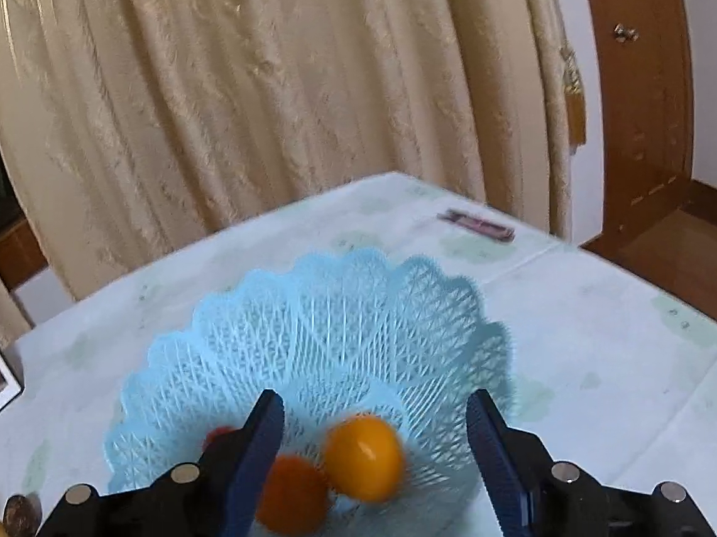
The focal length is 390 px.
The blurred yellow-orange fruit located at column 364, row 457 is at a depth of 14.7 cm.
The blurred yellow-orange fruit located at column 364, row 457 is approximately 3.6 cm in width.
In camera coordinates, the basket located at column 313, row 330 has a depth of 26.3 cm.
